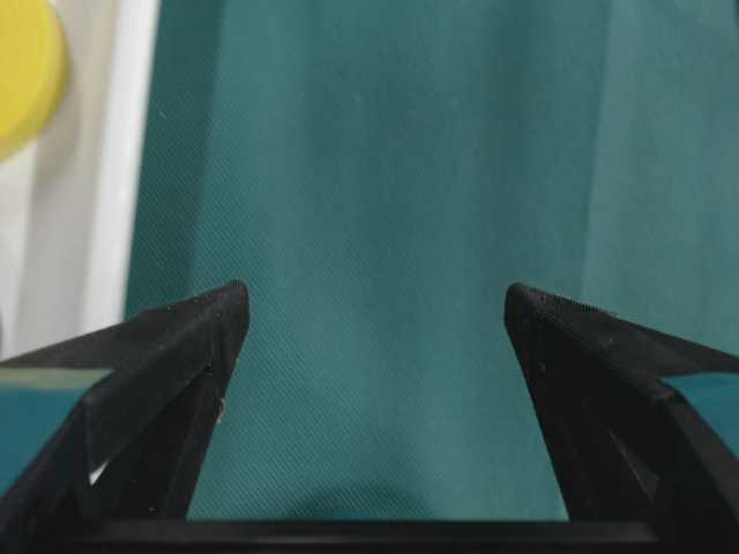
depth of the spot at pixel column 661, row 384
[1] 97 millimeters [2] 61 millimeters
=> 1
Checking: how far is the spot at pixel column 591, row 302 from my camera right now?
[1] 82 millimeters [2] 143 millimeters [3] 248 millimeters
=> 3
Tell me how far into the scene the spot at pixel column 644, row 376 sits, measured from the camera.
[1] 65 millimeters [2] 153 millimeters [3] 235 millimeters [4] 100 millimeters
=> 4
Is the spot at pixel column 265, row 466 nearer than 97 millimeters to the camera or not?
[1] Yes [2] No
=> 2
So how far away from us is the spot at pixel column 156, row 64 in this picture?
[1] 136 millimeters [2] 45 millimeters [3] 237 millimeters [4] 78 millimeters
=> 3
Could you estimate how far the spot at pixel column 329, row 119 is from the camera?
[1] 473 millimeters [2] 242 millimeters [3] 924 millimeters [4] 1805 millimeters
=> 2
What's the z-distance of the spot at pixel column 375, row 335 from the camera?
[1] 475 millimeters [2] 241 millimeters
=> 2
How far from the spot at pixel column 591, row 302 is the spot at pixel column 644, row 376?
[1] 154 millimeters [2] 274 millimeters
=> 1
